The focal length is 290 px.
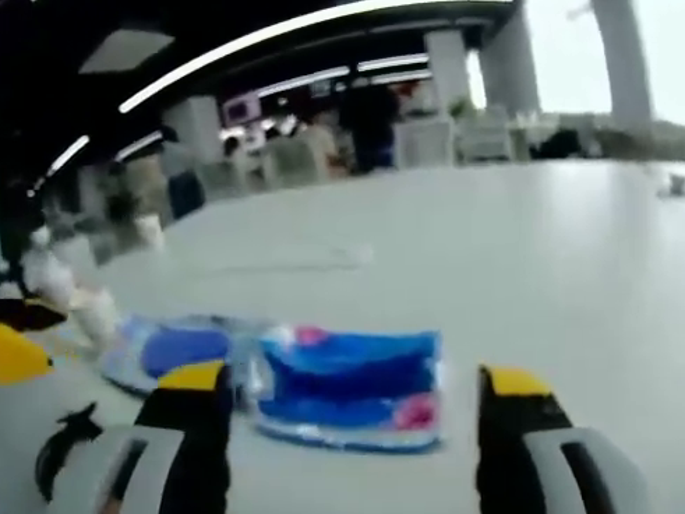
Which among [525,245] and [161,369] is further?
[525,245]

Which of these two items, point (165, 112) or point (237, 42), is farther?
point (165, 112)

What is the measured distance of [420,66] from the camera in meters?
4.452

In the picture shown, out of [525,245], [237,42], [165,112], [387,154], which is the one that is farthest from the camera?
[165,112]

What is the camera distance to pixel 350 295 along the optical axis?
328 mm

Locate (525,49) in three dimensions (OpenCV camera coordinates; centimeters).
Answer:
(264.7, -295.6, 287.9)

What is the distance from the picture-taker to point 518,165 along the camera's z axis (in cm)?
75.7

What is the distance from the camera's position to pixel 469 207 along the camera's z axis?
0.510 meters

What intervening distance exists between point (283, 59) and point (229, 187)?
335.5 centimetres

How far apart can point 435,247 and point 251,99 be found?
3399mm

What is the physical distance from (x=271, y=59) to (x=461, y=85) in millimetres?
3486

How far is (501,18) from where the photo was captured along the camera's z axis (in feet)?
10.472

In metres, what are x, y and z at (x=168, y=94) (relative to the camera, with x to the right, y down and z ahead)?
(-3.356, -3.011, 4.279)

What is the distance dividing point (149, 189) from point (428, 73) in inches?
209.64

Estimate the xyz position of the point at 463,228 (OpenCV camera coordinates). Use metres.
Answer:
(0.188, -0.043, 0.430)

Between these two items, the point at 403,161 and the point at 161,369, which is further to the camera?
the point at 403,161

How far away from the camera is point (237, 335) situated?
27.8cm

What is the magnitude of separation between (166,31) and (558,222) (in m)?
3.651

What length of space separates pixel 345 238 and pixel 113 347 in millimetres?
382

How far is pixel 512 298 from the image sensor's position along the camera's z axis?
0.844ft

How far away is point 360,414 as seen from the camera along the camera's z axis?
181 mm

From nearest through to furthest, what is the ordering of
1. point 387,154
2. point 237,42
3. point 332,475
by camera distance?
point 332,475
point 387,154
point 237,42

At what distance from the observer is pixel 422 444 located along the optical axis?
15.0 centimetres
